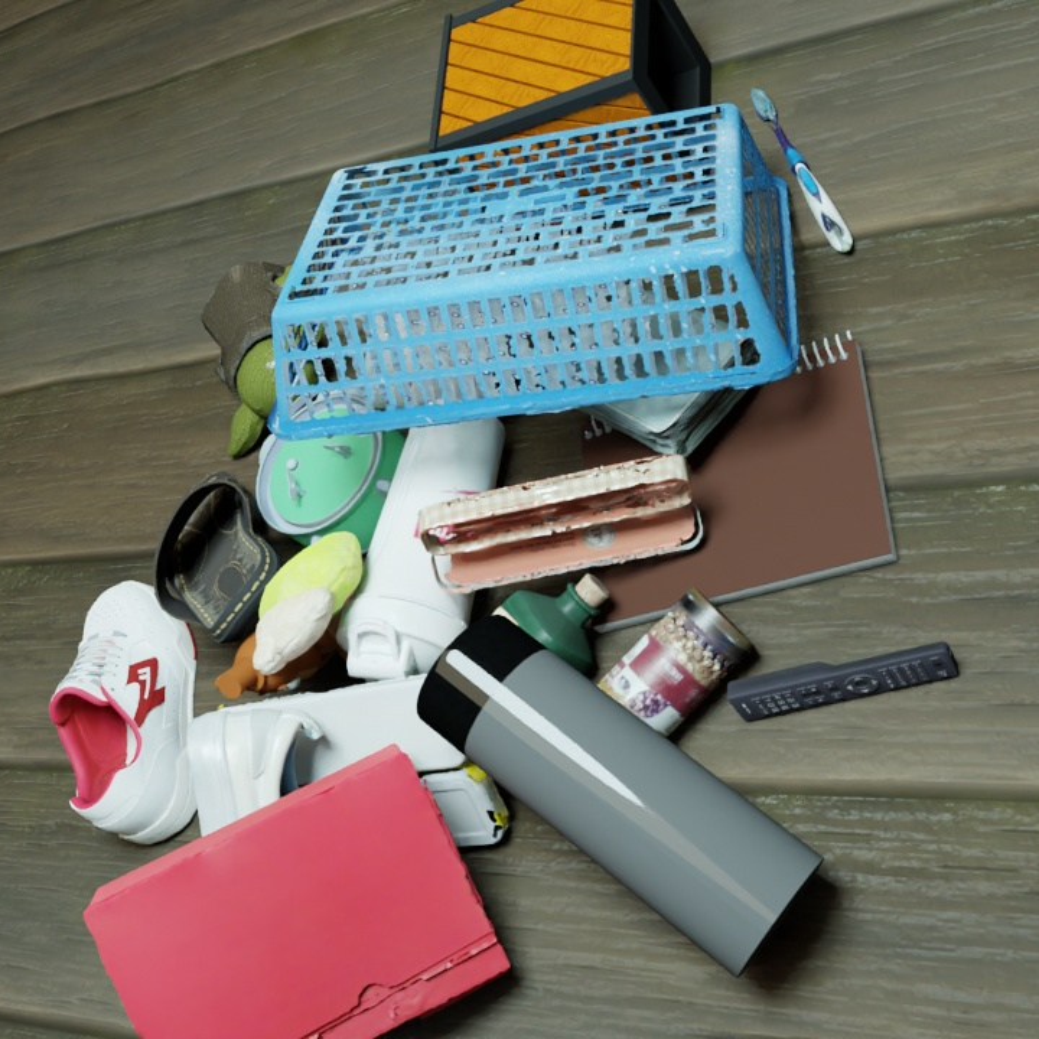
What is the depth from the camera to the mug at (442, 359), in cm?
104.0
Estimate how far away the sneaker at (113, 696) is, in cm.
105.8
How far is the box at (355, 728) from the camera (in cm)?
90.6
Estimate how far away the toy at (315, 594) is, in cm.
90.8
